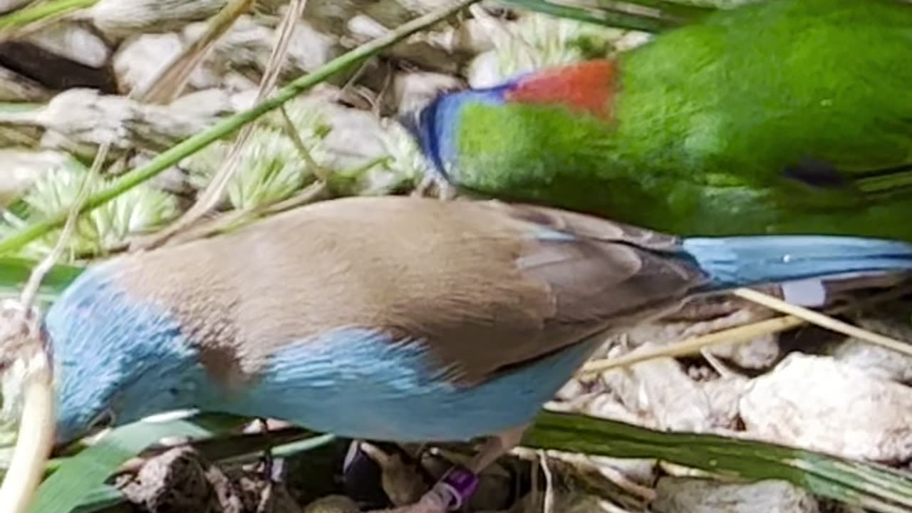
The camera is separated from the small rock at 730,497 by 30.6cm.
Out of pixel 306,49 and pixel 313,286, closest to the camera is pixel 313,286.
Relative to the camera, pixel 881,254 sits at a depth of 29.3cm.
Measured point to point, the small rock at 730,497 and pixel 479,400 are 4.2cm apart.
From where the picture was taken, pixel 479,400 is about 28.2cm away.
